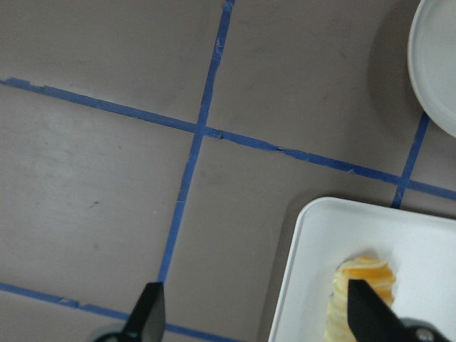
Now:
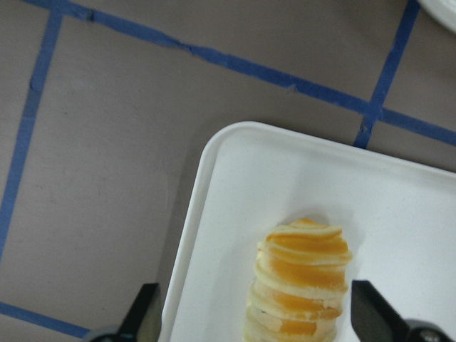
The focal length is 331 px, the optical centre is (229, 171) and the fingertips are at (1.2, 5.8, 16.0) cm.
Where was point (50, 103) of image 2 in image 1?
[196, 191]
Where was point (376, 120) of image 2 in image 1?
[406, 188]
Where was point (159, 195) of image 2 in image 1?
[266, 245]
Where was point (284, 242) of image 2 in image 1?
[354, 273]
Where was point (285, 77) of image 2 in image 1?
[346, 165]
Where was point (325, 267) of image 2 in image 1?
[381, 287]
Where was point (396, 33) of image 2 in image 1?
[416, 132]
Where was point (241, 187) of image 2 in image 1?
[321, 237]
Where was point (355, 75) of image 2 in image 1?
[391, 160]
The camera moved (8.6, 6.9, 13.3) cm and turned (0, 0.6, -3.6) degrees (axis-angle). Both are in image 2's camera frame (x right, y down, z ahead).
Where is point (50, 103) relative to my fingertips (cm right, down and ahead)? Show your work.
Match in image 1: (196, 191)
Lens distortion: small
With the camera's turn undone = (196, 191) rotated by (0, -0.6, 3.6) degrees = (191, 189)
Disparity in x = 191 − 50 = 141 px
Pixels from centre = 191 − 229 = -38 px
Depth = (focal length × move right − pixels from centre × move ahead) / disparity = (331 × 8.6 − (-38) × 13.3) / 141 = (2846.6 − (-505.4)) / 141 = 3352 / 141 = 23.8 cm
Right of the camera = (x − centre x) × depth / focal length = (50 − 229) × 23.8 / 331 = -12.9 cm
Down from the camera = (y − centre y) × depth / focal length = (103 − 171) × 23.8 / 331 = -4.9 cm
Offset = (right, down, depth) − fingertips = (-12.9, -4.9, 23.8) − (1.2, 5.8, 16.0) = (-14.1, -10.7, 7.8) cm
Between the fingers? no
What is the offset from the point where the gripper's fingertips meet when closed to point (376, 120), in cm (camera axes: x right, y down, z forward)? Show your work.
Match in image 1: (406, 188)
Lens distortion: small
With the camera's turn undone = (406, 188) rotated by (0, -0.6, 3.6) degrees = (400, 199)
Disparity in y = 199 − 120 = 79 px
Pixels from centre = 199 − 171 = 28 px
Depth = (focal length × move down − pixels from centre × move ahead) / disparity = (331 × 6.9 − 28 × 13.3) / 79 = (2283.9 − 372.4) / 79 = 1911.5 / 79 = 24.2 cm
Right of the camera = (x − centre x) × depth / focal length = (376 − 229) × 24.2 / 331 = 10.7 cm
Down from the camera = (y − centre y) × depth / focal length = (120 − 171) × 24.2 / 331 = -3.7 cm
Offset = (right, down, depth) − fingertips = (10.7, -3.7, 24.2) − (1.2, 5.8, 16.0) = (9.5, -9.5, 8.2) cm
Between the fingers? no
